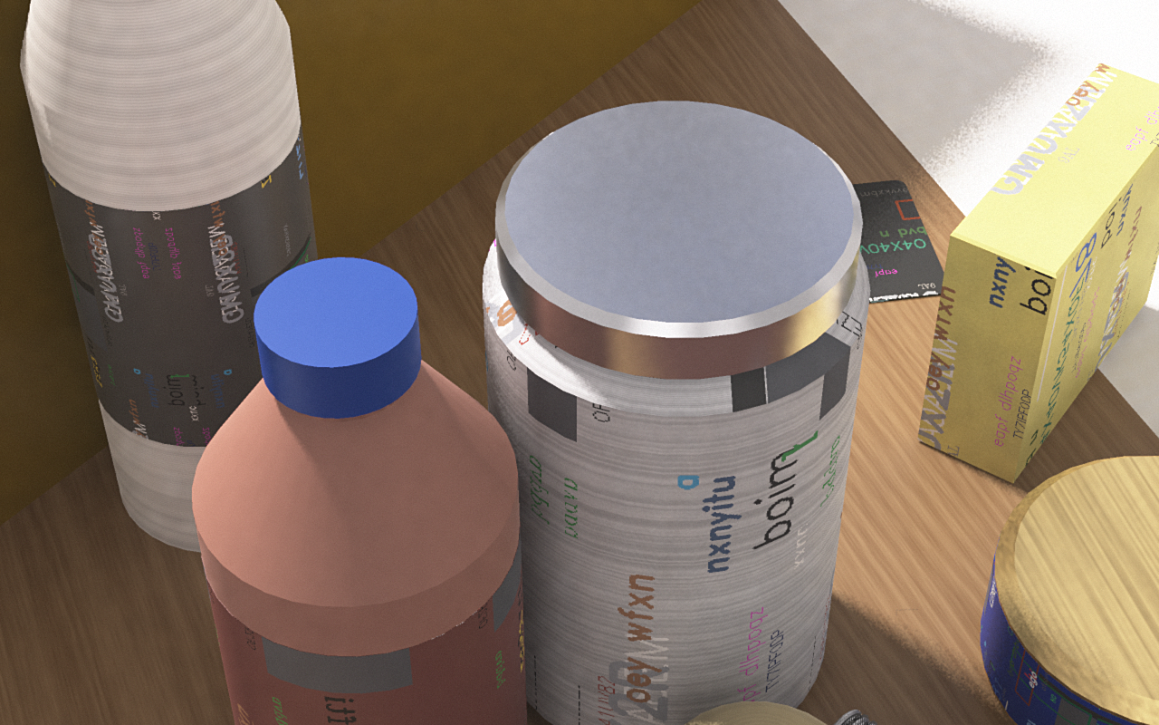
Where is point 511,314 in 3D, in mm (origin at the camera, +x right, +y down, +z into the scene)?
(-14, -10, 412)

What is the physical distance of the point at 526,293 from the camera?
1.309 feet

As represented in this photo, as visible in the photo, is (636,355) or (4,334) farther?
(4,334)

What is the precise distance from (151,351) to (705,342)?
156mm

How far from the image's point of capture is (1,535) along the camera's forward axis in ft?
1.751

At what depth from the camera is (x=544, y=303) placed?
1.296 feet

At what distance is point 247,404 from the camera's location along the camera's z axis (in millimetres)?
393

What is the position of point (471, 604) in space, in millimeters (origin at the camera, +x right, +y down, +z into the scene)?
(-21, 47, 397)

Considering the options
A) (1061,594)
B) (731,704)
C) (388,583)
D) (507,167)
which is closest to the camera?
(388,583)

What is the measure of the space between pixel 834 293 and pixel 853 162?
256 mm

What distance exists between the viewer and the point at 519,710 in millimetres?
444

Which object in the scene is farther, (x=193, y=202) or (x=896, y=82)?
(x=896, y=82)

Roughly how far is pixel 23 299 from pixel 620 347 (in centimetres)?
18.7

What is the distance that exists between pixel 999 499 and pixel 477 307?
161 mm

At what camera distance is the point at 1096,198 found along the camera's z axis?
0.515 metres

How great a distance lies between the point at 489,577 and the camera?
1.307ft

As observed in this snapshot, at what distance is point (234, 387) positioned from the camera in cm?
49.0

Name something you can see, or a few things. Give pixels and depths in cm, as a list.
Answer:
- bottle (360, 521): 37.9 cm
- box (1046, 275): 49.6 cm
